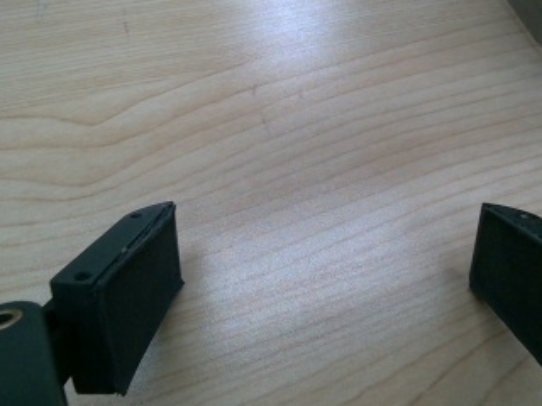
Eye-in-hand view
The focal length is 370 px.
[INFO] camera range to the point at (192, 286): 0.10 m
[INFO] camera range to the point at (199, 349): 0.09 m
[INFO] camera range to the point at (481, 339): 0.09 m
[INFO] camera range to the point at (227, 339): 0.09 m
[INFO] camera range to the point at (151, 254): 0.08 m
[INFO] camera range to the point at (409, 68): 0.14 m
